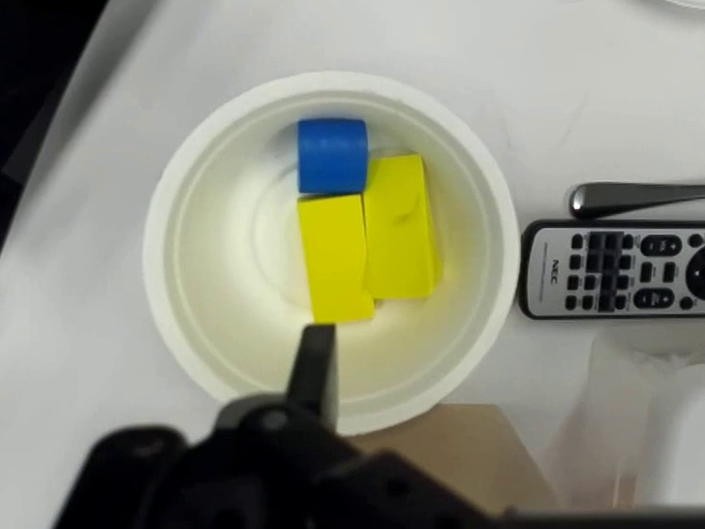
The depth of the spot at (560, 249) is 33.9 cm.
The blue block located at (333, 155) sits 30.9 cm from the camera.
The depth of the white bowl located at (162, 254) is 29.4 cm.
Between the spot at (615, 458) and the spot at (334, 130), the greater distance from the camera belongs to the spot at (615, 458).
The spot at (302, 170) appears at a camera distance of 31.4 cm.
